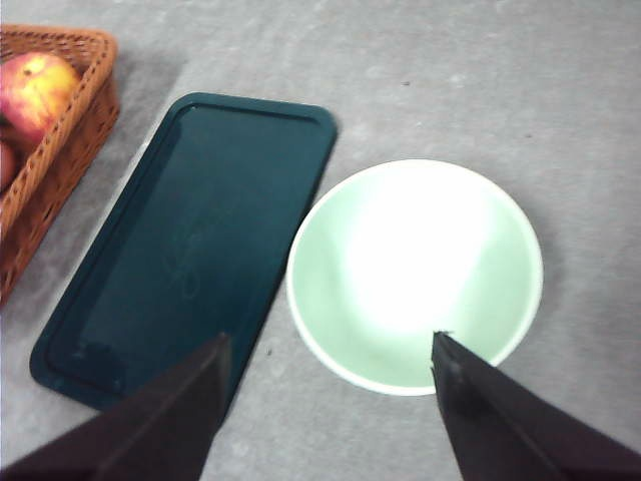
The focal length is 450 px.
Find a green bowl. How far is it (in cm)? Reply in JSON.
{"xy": [417, 248], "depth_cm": 31.5}
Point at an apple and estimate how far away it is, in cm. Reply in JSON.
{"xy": [38, 80], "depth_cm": 36.8}
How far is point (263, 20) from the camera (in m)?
0.452
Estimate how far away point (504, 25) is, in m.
0.381
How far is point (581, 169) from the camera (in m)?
0.310
